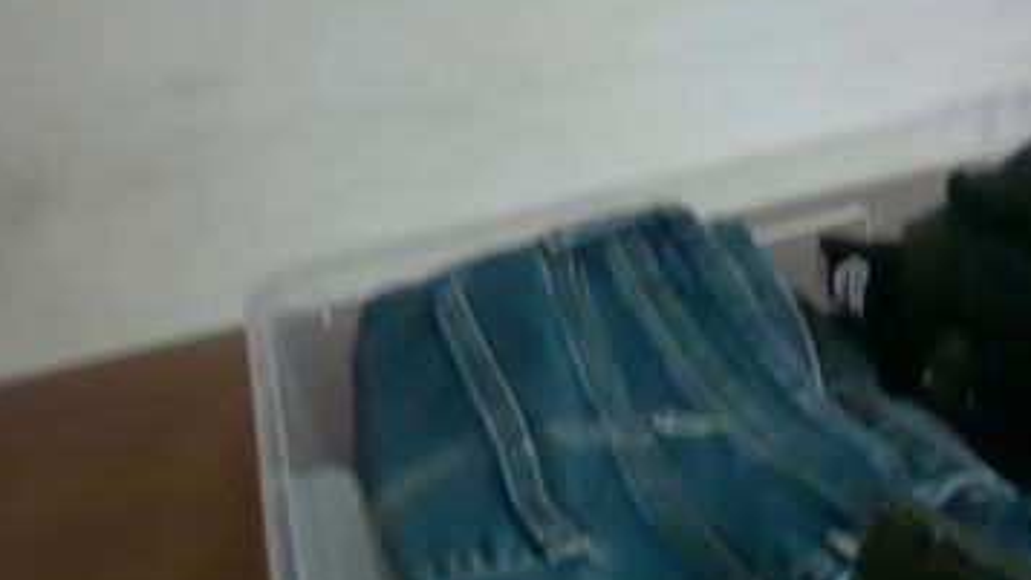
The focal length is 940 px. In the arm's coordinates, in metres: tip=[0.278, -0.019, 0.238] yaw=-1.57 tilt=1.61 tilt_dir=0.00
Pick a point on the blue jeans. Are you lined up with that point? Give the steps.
Blue jeans: pixel (639, 445)
Where the gripper would land, going straight down: below the picture
Offset right in the picture: about 0.056 m
Offset up in the picture: about 0.189 m
Picture right, in the arm's axes = (cos(yaw), sin(yaw)) = (cos(-1.57), sin(-1.57)) = (0.001, -1.000)
Picture up, in the arm's axes = (-sin(yaw), cos(yaw)) = (1.000, 0.001)
Move = offset right * picture right + offset up * picture up = 0.056 * (0.001, -1.000) + 0.189 * (1.000, 0.001) = (0.189, -0.056) m
Target = tip + move = (0.278, -0.019) + (0.189, -0.056) = (0.467, -0.075) m
Distance to move = sqrt(0.189^2 + (-0.056)^2) = 0.197 m
Lined up (within 0.02 m)? 0.197 >= 0.02, so no
